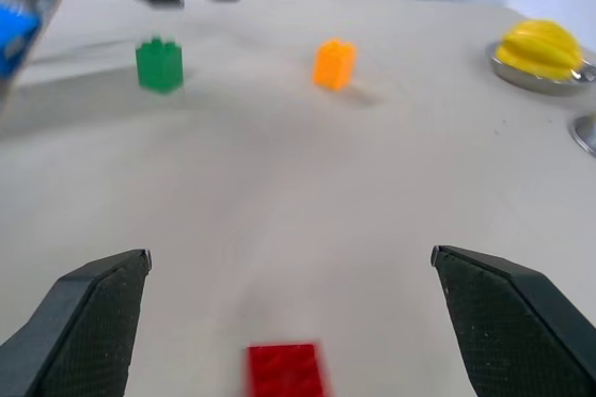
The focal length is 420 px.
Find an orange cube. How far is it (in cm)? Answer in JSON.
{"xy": [335, 61], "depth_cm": 44.0}
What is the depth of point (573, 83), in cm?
51.1
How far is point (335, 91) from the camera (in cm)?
45.8
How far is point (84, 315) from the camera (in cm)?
6.8
